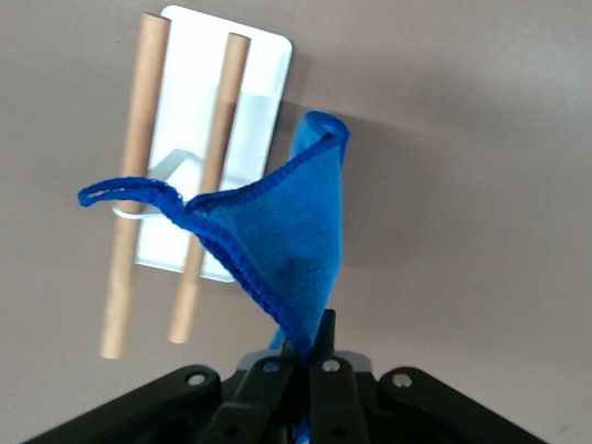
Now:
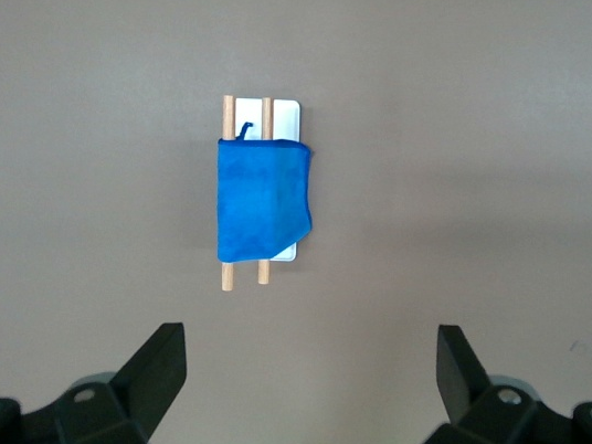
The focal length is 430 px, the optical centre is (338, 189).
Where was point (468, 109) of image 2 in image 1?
[549, 118]
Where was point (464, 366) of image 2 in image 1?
on the gripper
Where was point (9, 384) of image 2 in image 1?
out of view
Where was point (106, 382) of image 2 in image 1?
on the gripper
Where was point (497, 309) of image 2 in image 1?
[491, 380]
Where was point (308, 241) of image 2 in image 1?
hidden
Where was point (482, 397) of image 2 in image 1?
on the gripper
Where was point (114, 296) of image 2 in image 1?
out of view
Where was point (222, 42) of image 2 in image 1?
out of view
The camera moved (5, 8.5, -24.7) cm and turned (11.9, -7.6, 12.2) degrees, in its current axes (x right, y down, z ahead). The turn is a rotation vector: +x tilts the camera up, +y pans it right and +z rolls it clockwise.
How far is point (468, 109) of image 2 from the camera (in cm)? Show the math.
In image 1: (549, 118)
Lens distortion: small
Corrected for the turn = (549, 118) rotated by (-11.9, 7.6, -12.2) degrees = (607, 154)
Disparity in x = 607 - 468 = 139 px
Pixels from centre = 607 - 338 = 269 px
Depth = (focal length * move right - pixels from centre * move ahead) / disparity = (430 * 5 - 269 * (-24.7)) / 139 = (2150 - (-6644.3)) / 139 = 8794.3 / 139 = 63.3 cm
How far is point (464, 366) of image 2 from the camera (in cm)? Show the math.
In image 1: it moves with the camera, so can't triangulate
Depth ≈ 12.1 cm
